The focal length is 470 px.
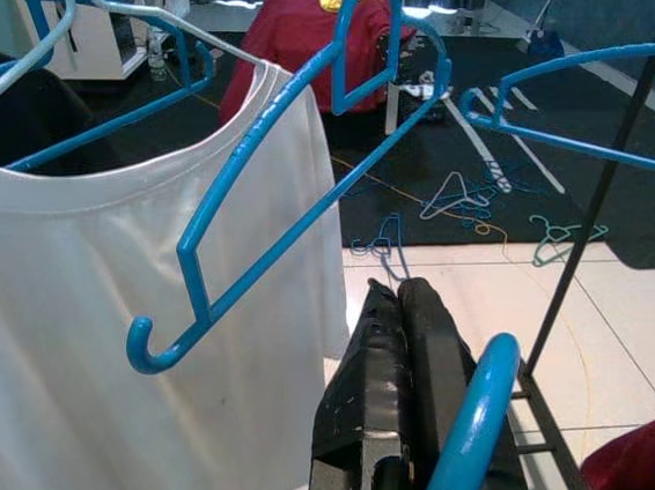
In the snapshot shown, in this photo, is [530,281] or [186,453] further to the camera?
[530,281]

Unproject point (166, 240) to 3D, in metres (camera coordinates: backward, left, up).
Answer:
(-0.291, 0.099, 0.002)

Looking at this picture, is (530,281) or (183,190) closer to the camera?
(183,190)

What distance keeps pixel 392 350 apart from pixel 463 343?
0.038 ft

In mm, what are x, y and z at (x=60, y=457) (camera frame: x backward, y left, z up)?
(-298, 167, -133)

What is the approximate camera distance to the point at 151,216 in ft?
0.928

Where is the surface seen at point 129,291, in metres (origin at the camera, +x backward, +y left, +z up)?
(-0.286, 0.119, -0.028)

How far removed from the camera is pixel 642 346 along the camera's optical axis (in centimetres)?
105.7

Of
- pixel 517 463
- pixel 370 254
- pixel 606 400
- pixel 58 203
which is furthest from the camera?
pixel 370 254

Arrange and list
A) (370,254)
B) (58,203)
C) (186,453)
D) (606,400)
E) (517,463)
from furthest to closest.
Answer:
(370,254) → (606,400) → (186,453) → (58,203) → (517,463)

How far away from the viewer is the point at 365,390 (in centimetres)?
7.0

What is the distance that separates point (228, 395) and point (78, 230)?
20.9 centimetres

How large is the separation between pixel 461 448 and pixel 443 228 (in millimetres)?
1368

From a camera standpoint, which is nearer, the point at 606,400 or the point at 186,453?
the point at 186,453

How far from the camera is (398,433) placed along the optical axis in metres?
0.063

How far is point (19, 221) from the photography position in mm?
233

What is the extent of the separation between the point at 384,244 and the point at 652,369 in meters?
0.703

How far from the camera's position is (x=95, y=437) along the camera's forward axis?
1.030ft

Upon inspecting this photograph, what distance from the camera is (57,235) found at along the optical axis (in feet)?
0.814

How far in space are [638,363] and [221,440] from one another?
3.298 ft

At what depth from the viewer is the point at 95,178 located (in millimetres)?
249

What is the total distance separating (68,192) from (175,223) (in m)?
0.065

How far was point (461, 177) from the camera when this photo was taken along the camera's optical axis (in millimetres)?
1599
